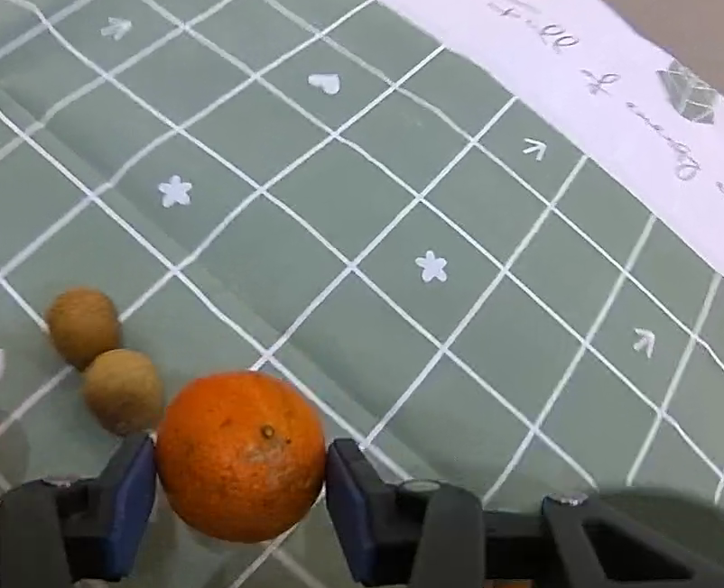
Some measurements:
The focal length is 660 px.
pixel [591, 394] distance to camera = 272mm
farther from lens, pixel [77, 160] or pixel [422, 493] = pixel [77, 160]
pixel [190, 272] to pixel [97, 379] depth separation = 46mm
